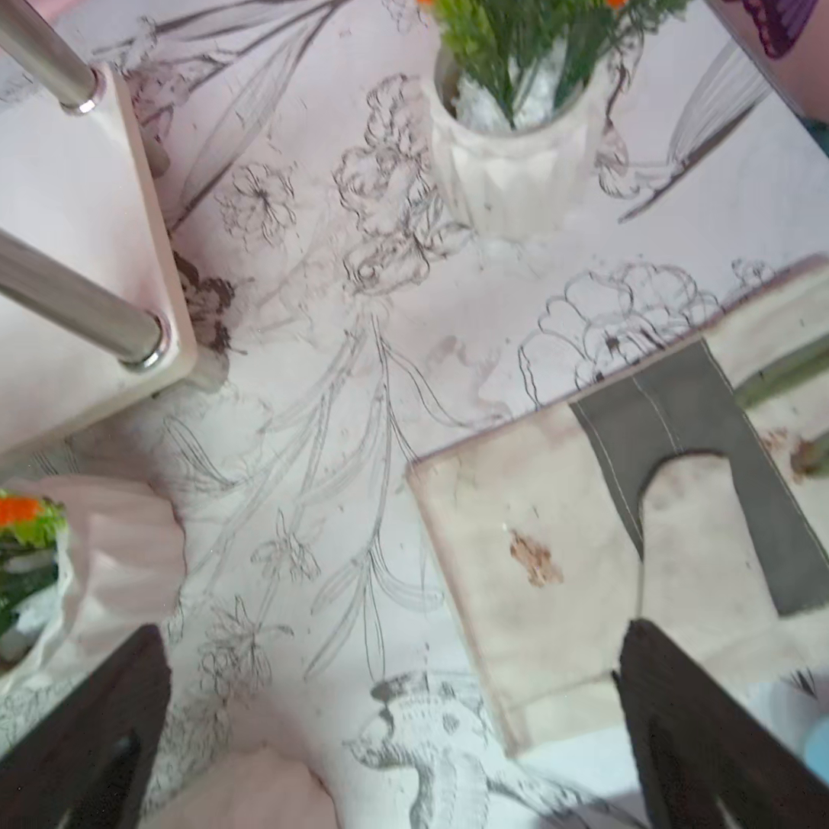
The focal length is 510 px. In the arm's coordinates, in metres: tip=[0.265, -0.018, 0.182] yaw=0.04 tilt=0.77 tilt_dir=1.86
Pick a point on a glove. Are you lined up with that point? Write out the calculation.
Glove: pixel (702, 470)
Going straight down, the gripper lands at: (473, 571)
Gap right in the image ≈ 0.107 m
Gap up in the image ≈ 0.045 m
Image right, in the arm's axes = (cos(yaw), sin(yaw)) = (cos(0.04), sin(0.04)) = (0.999, 0.040)
Image up, in the arm's axes = (-sin(yaw), cos(yaw)) = (-0.040, 0.999)
Move = gap right × image right + gap up × image up = 0.107 × (0.999, 0.040) + 0.045 × (-0.040, 0.999) = (0.105, 0.049) m
Target = tip + move = (0.265, -0.018) + (0.105, 0.049) = (0.370, 0.031) m
Distance to move = √(0.105² + 0.049²) = 0.116 m
Lined up (within 0.02 m)? 0.116 ≥ 0.02, so no
